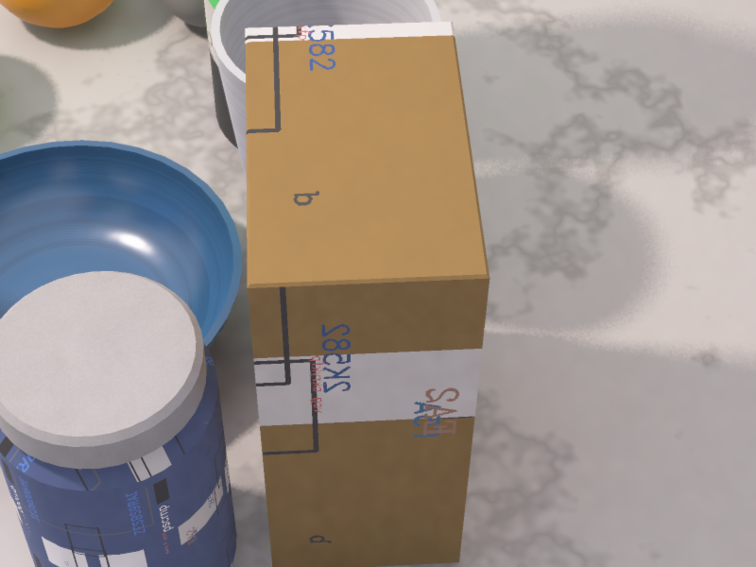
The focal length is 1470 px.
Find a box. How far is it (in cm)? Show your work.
Position in the image: (363, 290)
Edge pixels: (249, 299), (487, 291)
Apparent span = sqrt((487 - 249)^2 + (299 - 291)^2) = 238 px
Real span: about 6.3 cm
Distance from the camera = focal length * real span / apparent span = 1470 * 6.3 / 238 = 38.9 cm
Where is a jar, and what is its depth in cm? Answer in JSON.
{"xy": [113, 427], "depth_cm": 40.0}
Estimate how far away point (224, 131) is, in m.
0.632
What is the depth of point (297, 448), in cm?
44.3
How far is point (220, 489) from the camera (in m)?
0.457
